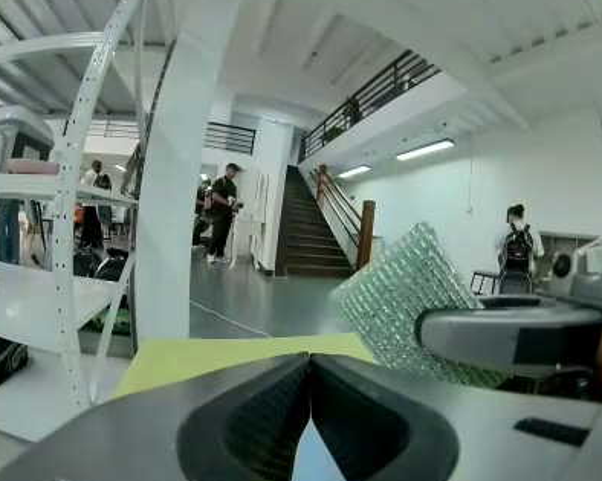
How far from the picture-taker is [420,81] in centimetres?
283.9

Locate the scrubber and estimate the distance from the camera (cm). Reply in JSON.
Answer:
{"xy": [407, 300], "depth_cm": 12.6}

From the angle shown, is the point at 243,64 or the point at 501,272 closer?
the point at 501,272

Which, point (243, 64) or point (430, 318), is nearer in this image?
point (430, 318)

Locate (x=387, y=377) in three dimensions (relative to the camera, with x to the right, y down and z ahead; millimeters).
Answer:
(32, 52, 75)

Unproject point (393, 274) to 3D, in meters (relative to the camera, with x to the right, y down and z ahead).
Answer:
(0.055, 0.020, 0.132)

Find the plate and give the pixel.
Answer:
(312,475)

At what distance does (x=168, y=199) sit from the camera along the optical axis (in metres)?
0.920

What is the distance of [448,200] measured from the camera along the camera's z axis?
3381mm

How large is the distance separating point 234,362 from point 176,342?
157mm

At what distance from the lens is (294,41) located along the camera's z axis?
188.13 inches

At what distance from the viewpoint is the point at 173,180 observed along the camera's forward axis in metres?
0.920

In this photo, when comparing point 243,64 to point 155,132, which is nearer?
point 155,132

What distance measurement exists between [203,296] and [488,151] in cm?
417.9

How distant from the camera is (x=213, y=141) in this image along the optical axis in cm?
600.0

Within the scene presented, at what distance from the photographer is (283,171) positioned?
306.0 cm

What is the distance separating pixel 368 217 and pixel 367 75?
3.825 m

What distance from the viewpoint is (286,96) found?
5758 mm

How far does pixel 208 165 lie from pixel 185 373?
21.147ft
